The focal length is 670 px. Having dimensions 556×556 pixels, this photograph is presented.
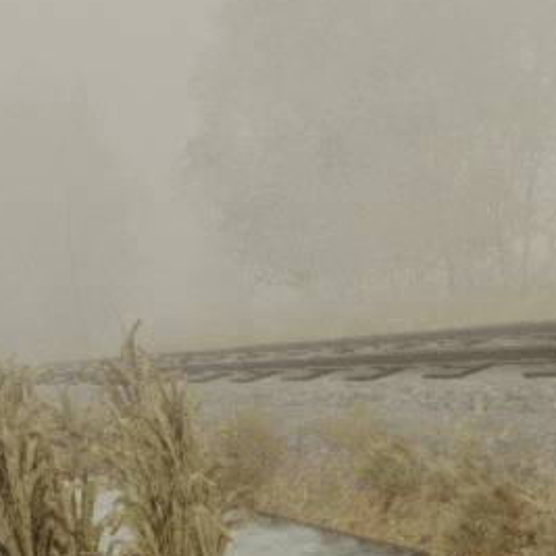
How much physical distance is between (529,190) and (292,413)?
1389 centimetres

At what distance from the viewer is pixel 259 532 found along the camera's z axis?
5.50m

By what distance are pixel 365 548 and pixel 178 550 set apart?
1896 mm

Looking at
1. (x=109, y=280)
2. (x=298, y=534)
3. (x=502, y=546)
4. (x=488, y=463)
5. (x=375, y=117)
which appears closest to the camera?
(x=502, y=546)

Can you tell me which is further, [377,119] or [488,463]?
[377,119]

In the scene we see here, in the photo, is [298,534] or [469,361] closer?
[298,534]

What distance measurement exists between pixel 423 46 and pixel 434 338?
12937 millimetres

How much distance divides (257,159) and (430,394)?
23.8 meters

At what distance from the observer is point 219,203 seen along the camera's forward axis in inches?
1098

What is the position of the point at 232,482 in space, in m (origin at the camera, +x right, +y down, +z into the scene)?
(-0.43, 1.94, 6.10)

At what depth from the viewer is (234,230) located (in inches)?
1146

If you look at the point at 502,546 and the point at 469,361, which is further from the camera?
the point at 469,361

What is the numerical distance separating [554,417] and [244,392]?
388 cm

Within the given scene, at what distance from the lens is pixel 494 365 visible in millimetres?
7224

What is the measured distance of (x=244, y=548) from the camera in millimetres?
5212

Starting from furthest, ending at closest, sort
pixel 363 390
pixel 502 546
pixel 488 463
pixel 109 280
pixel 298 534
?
pixel 109 280
pixel 363 390
pixel 298 534
pixel 488 463
pixel 502 546

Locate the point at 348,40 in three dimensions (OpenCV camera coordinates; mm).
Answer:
(1992, -7345, 24115)

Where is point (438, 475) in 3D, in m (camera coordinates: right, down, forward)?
(1.12, 1.44, 4.86)

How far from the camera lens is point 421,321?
526 inches

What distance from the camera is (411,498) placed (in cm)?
482
